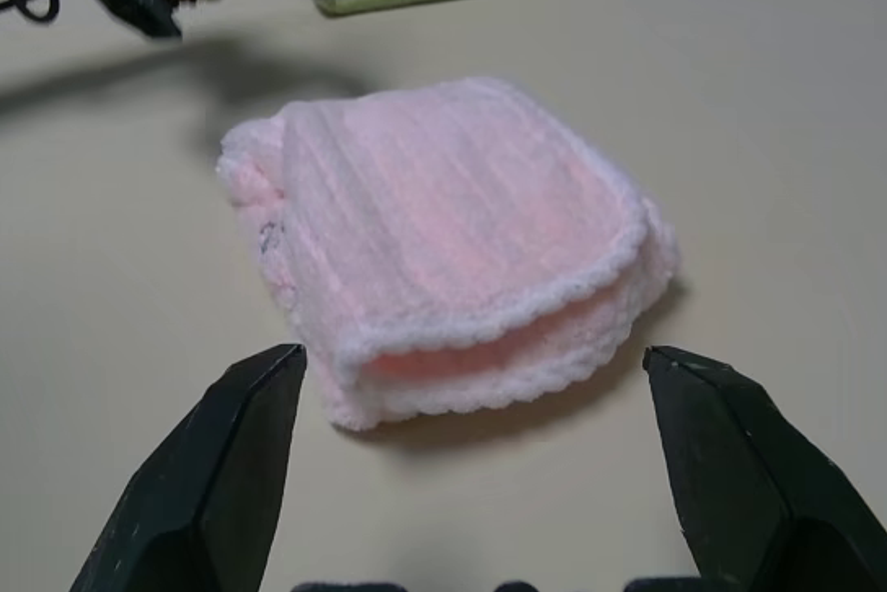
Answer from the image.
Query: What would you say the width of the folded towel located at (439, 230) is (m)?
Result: It measures about 0.130 m.
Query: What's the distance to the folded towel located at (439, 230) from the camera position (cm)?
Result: Depth: 21.2 cm.
